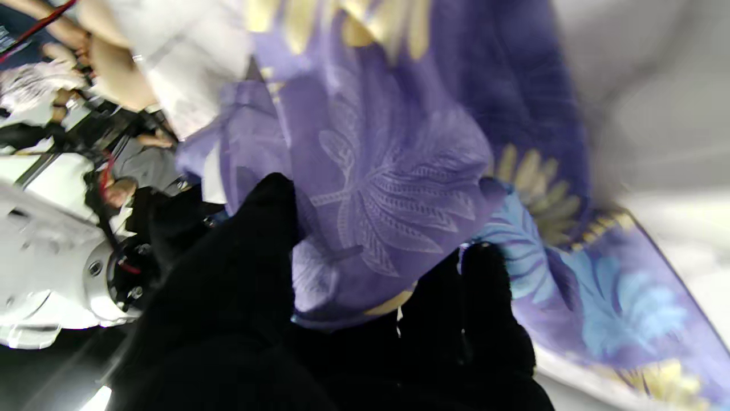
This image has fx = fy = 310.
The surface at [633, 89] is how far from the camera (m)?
0.093
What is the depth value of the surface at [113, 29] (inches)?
32.7
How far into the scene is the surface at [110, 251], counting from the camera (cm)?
25.7
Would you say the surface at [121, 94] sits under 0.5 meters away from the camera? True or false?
false
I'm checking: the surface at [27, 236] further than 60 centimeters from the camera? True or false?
false
